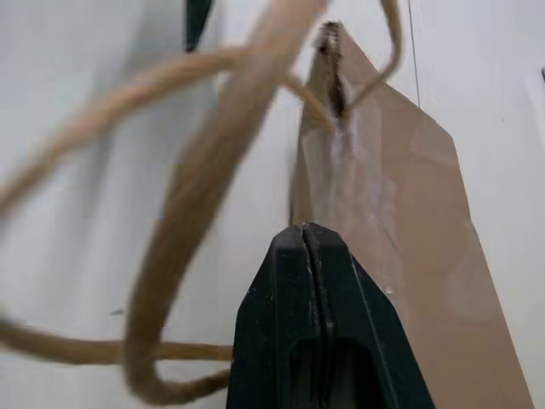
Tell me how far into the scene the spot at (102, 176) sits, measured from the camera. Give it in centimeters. 21 cm
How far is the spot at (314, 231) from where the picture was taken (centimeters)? 8 cm
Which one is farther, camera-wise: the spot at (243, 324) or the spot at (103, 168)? the spot at (103, 168)
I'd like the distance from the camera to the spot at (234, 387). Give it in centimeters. 5 cm
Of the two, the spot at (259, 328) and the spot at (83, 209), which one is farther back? the spot at (83, 209)
